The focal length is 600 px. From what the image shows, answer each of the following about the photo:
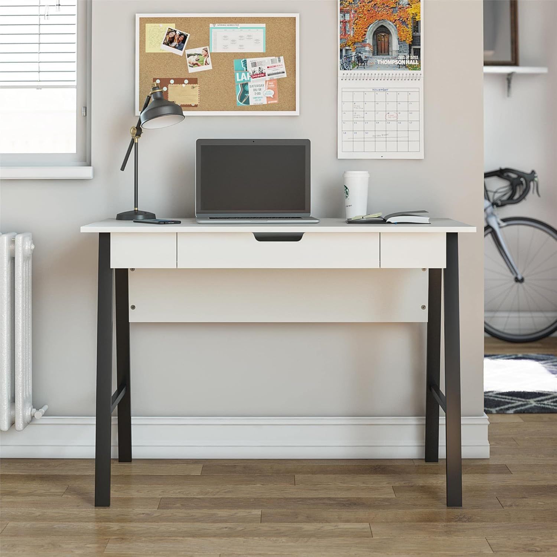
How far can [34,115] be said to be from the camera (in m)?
2.17

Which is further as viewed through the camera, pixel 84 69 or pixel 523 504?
pixel 84 69

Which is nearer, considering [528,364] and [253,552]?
[253,552]

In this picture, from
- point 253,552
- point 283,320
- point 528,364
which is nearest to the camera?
point 253,552

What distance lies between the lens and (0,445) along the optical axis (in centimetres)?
213

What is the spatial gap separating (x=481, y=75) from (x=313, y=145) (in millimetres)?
623

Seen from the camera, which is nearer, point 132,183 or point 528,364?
point 132,183

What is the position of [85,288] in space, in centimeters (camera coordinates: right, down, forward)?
(-69, 4, 215)

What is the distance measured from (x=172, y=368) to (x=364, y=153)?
1028 mm

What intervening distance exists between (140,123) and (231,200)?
1.24 ft

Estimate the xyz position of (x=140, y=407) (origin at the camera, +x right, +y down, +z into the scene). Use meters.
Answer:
(-0.50, 0.47, 2.16)

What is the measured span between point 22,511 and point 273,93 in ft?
5.08

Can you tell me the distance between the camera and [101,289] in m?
1.76

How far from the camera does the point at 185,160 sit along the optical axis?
2.12 m

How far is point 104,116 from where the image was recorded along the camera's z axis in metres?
2.10

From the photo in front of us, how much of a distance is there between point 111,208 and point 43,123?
0.41m

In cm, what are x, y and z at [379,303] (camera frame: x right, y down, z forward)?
(35, 9, 207)

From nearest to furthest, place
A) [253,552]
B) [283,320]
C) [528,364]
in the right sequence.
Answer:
[253,552]
[283,320]
[528,364]

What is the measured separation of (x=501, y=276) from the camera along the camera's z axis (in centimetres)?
391

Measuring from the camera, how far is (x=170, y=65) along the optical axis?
6.80ft

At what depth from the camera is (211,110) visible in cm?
209

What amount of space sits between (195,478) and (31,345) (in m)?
0.73

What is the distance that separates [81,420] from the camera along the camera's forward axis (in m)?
2.15
